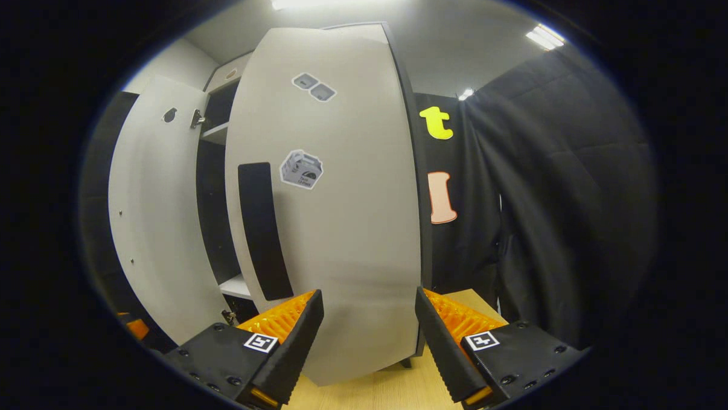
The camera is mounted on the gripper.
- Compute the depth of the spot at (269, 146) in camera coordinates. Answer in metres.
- Roughly 0.239 m
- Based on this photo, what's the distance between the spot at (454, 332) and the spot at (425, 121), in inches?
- Roughly 48.0 in
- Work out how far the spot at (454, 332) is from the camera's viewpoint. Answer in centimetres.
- Roughly 7.1 cm
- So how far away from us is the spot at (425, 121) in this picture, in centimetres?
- Roughly 103.8 cm
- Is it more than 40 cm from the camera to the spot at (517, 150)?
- Yes
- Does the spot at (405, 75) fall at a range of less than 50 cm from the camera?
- Yes
